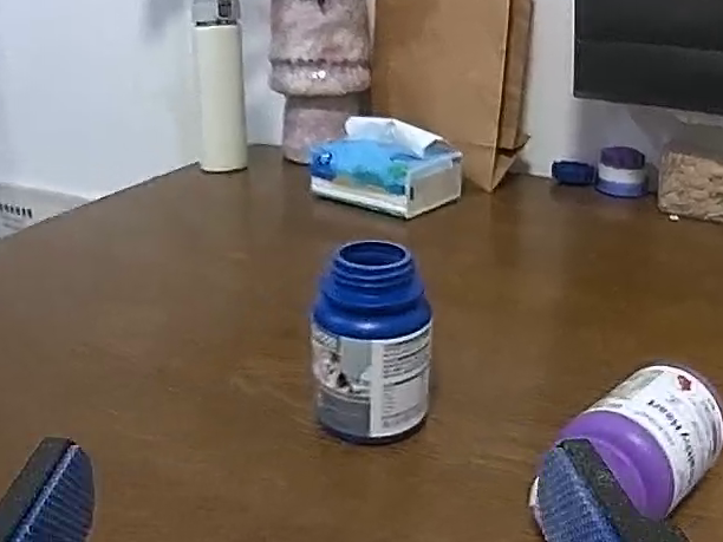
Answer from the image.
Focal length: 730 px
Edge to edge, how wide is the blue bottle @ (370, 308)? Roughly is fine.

My estimate is 6 cm.

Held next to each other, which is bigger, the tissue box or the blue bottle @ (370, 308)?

The tissue box is the larger one.

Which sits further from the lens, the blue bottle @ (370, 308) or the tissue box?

That would be the tissue box.

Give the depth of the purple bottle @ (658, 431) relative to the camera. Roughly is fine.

I'd estimate 28 cm.

